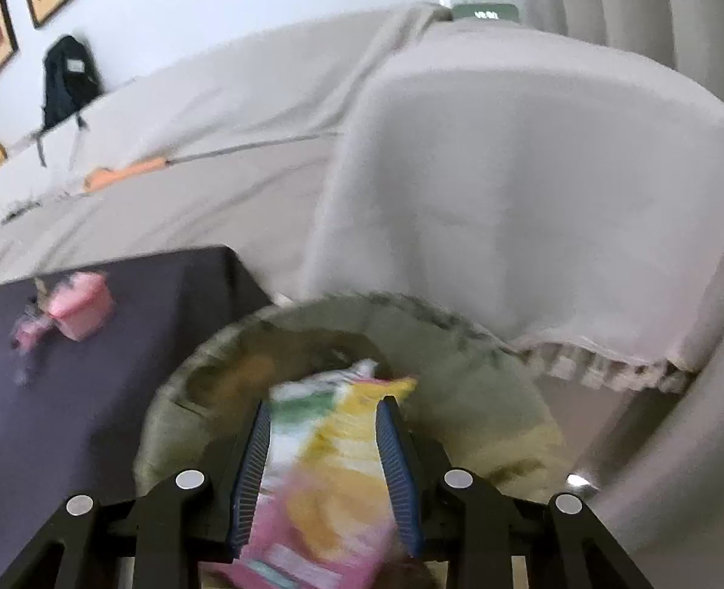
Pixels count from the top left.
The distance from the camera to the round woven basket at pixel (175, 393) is 7.9 in.
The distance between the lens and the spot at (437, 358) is 8.8 in.
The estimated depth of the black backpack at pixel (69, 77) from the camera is 34.6 in.
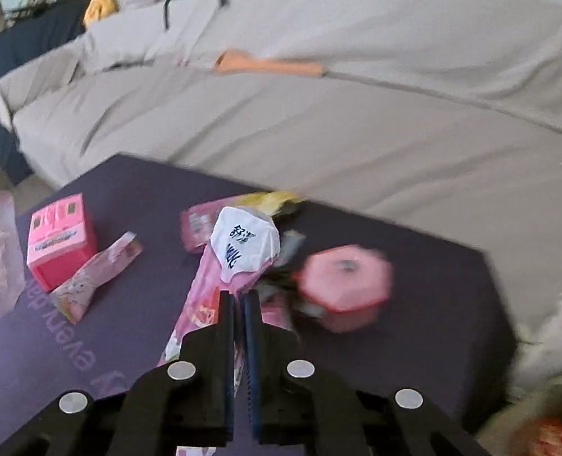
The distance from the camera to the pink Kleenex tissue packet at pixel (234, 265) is 5.3 in.
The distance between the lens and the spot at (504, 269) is 13.0 in.
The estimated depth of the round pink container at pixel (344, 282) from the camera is 9.9 in.
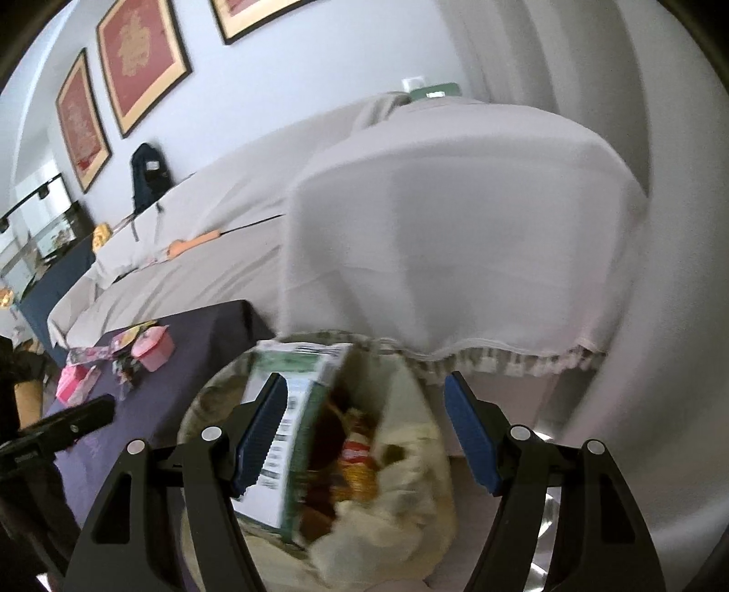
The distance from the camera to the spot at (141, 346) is 11.7 in.
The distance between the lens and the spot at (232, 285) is 20.6 in.
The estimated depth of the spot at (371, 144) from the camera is 8.0 in.
